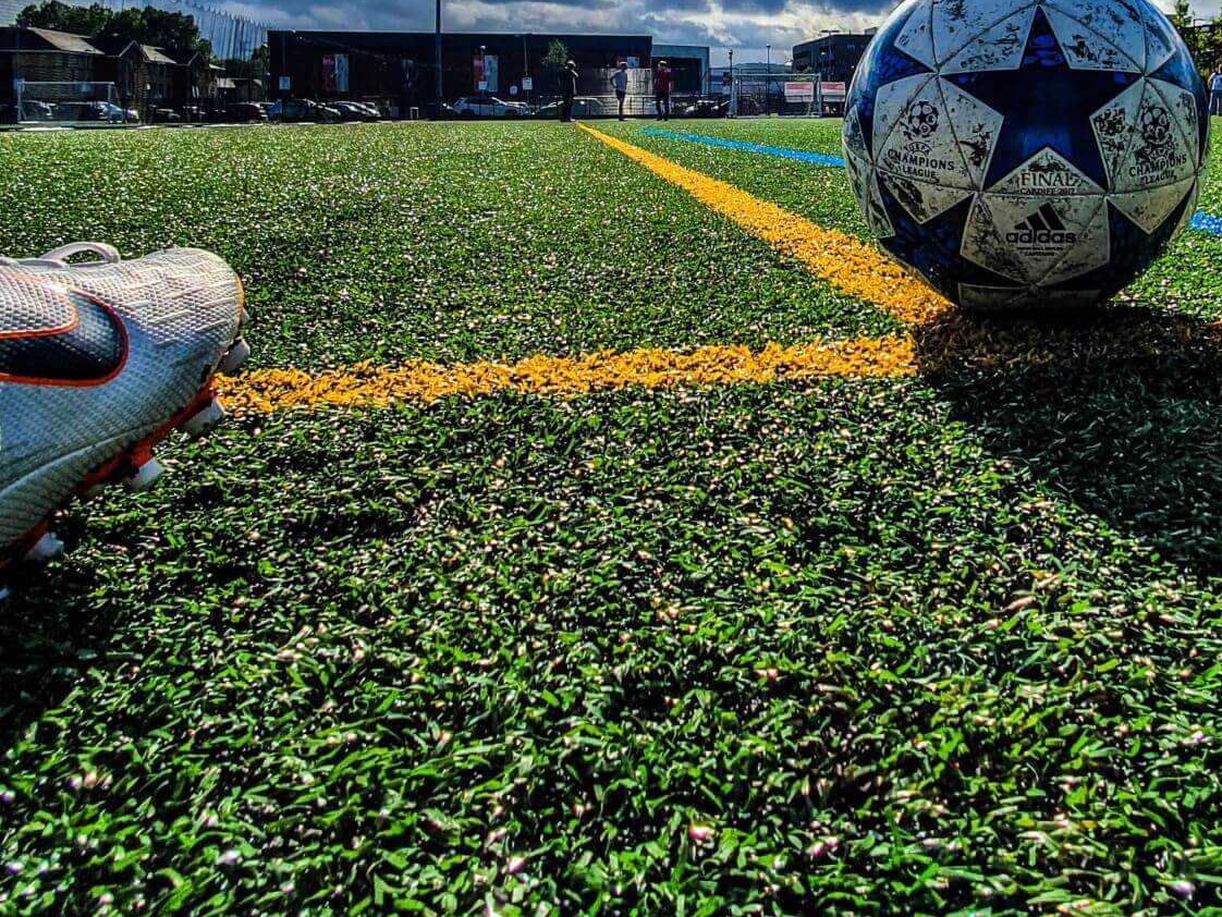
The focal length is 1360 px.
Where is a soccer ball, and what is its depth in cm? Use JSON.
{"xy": [1027, 135], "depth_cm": 80.4}
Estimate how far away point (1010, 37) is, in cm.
82.5
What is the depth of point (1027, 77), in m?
0.812
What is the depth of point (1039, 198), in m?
0.807
